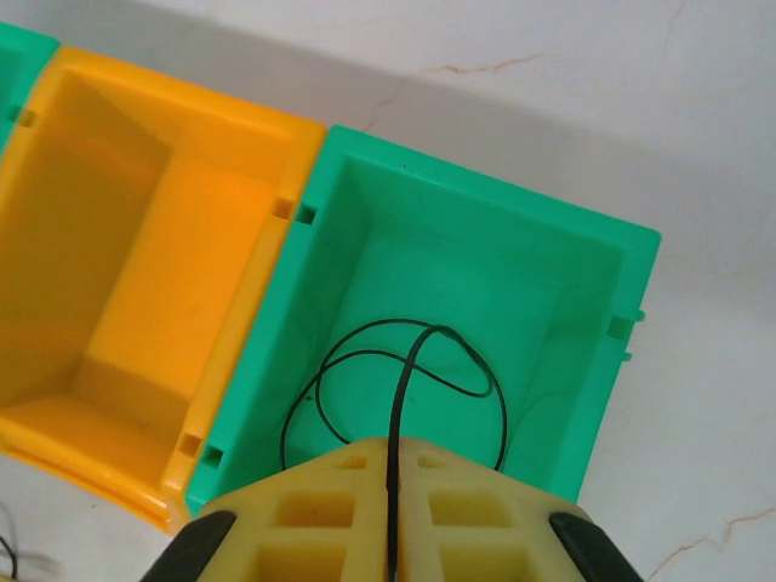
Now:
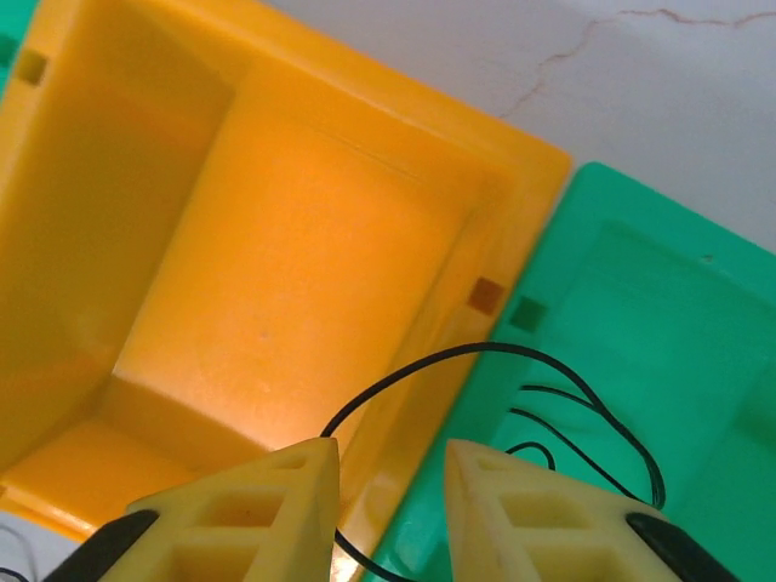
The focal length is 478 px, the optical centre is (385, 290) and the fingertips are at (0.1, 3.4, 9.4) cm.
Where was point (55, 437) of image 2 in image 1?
[35, 398]
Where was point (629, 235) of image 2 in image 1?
[361, 162]
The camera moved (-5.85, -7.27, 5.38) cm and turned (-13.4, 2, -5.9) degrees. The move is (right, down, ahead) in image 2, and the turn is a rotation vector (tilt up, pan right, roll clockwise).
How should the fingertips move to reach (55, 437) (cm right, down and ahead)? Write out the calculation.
In image 1: (35, 398)
Lens distortion: small
Corrected for the turn = (35, 398) rotated by (13.4, -2, 5.9) degrees = (11, 248)
Parallax in y = 248 − 437 = -189 px
Pixels from centre = 248 − 290 = -42 px
Depth = (focal length × move down − pixels from centre × move ahead) ÷ parallax = (478 × (-7.27) − (-42) × 5.38) ÷ (-189) = (-3475.06 − (-225.96)) ÷ (-189) = -3249.1 ÷ (-189) = 17.2 cm
Right of the camera = (x − centre x) × depth ÷ focal length = (55 − 385) × 17.2 ÷ 478 = -11.9 cm
Down from the camera = (y − centre y) × depth ÷ focal length = (437 − 290) × 17.2 ÷ 478 = 5.3 cm
From the fingertips = (right, down, depth) − fingertips = (-11.9, 5.3, 17.2) − (0.1, 3.4, 9.4) = (-12.0, 1.9, 7.8) cm
Between the fingers? no
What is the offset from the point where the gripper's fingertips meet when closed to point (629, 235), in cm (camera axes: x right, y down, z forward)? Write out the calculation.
In image 1: (361, 162)
Lens distortion: small
Corrected for the turn = (361, 162) rotated by (13.4, -2, 5.9) degrees = (362, 28)
Parallax in x = 362 − 629 = -267 px
Pixels from centre = 362 − 385 = -23 px
Depth = (focal length × move right − pixels from centre × move ahead) ÷ parallax = (478 × (-5.85) − (-23) × 5.38) ÷ (-267) = (-2796.3 − (-123.74)) ÷ (-267) = -2672.56 ÷ (-267) = 10.0 cm
Right of the camera = (x − centre x) × depth ÷ focal length = (629 − 385) × 10.0 ÷ 478 = 5.1 cm
Down from the camera = (y − centre y) × depth ÷ focal length = (235 − 290) × 10.0 ÷ 478 = -1.2 cm
From the fingertips = (right, down, depth) − fingertips = (5.1, -1.2, 10.0) − (0.1, 3.4, 9.4) = (5.0, -4.6, 0.6) cm
Between the fingers? no
